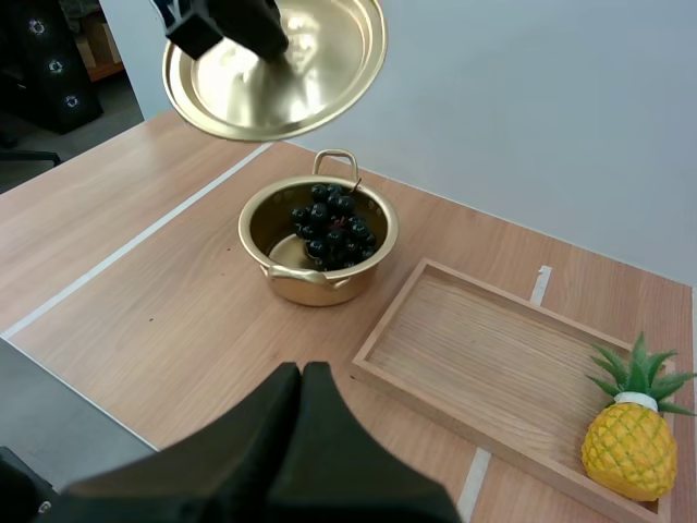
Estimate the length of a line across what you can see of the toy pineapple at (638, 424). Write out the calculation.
Actual span ~ 12.0 cm
Edges: (632, 497), (645, 348)
Span in the image = sqrt((645 - 632)**2 + (497 - 348)**2) = 150 px
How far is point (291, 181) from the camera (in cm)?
49.3
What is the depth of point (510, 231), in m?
0.552
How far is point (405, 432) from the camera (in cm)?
36.3
